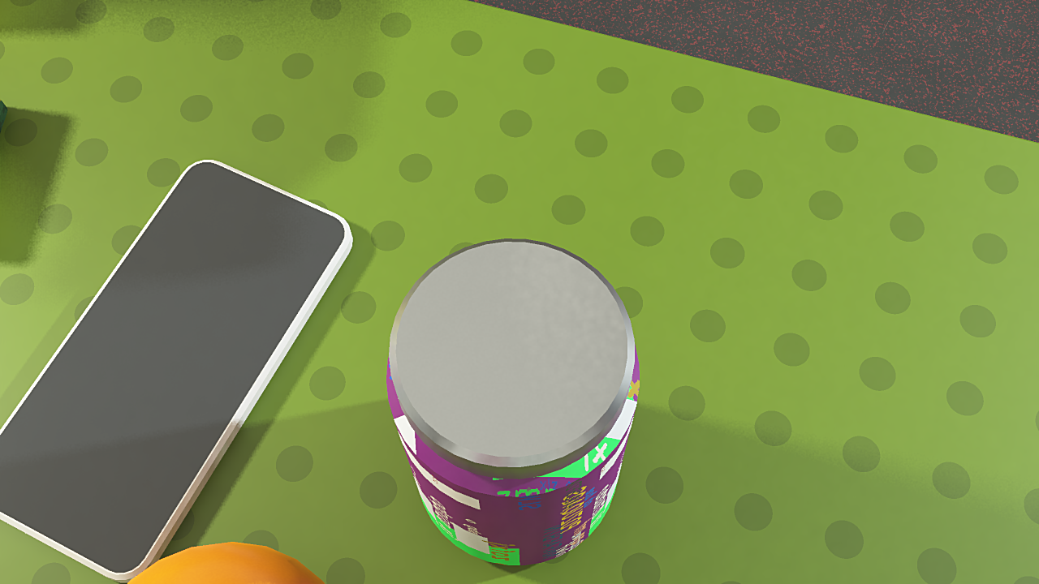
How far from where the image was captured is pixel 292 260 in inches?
16.72

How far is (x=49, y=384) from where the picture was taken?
406mm

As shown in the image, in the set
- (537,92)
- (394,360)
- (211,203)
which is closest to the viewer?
(394,360)

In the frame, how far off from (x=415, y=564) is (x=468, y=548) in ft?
0.079

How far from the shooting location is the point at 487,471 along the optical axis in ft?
0.949

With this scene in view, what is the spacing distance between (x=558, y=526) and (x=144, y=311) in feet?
0.583

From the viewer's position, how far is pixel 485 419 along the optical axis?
28.6 centimetres

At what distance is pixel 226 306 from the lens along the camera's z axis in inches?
16.43

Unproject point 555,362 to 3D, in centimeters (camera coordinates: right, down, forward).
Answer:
(0.9, 1.8, 29.2)

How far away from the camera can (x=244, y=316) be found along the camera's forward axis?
416mm

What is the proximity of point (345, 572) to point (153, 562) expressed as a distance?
64mm

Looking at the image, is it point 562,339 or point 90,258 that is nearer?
point 562,339

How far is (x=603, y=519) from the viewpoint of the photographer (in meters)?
0.392

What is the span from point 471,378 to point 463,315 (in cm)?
1.7

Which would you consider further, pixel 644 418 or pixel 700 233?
pixel 700 233

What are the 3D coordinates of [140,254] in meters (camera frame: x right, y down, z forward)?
(-0.140, -0.014, 0.427)

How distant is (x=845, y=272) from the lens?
1.409ft
